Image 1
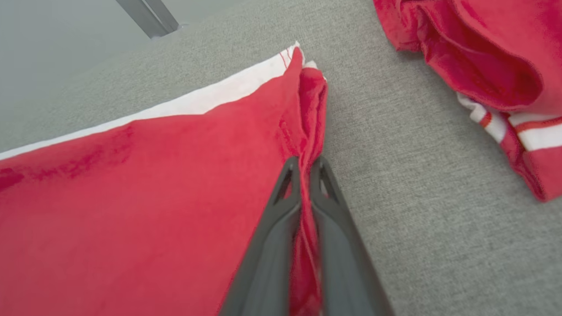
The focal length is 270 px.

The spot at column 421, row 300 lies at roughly 0.104 m from the camera.
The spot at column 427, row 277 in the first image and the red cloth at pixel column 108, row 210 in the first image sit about 0.159 m from each other.
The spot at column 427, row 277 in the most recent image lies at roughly 0.107 m from the camera.
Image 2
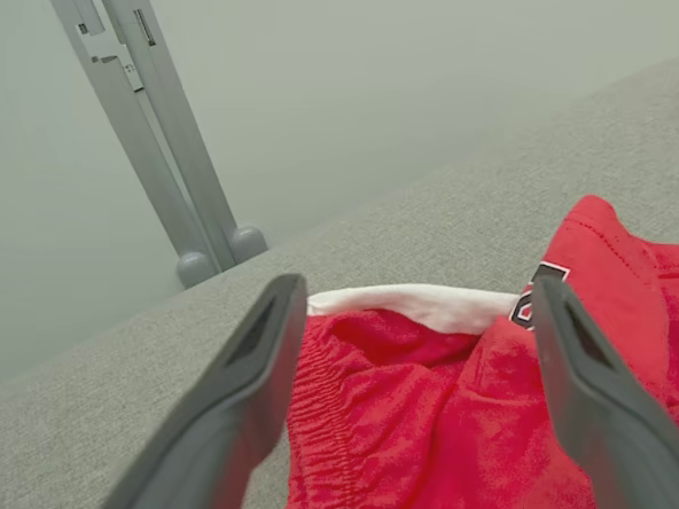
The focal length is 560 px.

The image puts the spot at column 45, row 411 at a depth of 0.321 m.
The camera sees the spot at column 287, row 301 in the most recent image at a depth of 0.097 m.
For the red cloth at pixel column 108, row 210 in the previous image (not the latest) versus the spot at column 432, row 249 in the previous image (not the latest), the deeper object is the red cloth at pixel column 108, row 210 in the previous image (not the latest).
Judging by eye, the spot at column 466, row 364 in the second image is 0.213 m from the camera.
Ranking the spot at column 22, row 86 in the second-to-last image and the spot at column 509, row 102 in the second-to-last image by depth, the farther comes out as the spot at column 22, row 86 in the second-to-last image.
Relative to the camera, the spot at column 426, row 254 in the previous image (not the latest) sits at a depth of 0.110 m.
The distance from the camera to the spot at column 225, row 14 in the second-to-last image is 0.280 m.
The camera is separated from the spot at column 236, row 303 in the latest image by 0.361 m.
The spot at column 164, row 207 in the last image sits 0.662 m from the camera.
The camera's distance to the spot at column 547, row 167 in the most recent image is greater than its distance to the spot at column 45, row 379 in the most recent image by 0.055 m.
